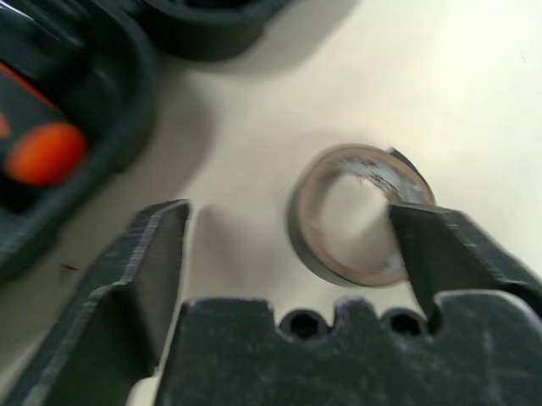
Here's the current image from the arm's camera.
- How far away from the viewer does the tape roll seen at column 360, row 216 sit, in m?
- about 0.121 metres
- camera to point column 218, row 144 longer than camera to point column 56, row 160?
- yes
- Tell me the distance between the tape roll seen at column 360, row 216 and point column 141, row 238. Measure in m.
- about 0.079 metres
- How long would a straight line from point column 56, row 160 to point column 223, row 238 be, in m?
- about 0.055 metres
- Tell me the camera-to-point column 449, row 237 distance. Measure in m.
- about 0.074 metres
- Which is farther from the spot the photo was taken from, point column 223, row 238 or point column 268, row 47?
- point column 268, row 47
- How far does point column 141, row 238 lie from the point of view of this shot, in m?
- about 0.070 metres
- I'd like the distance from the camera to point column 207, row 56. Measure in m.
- about 0.124 metres
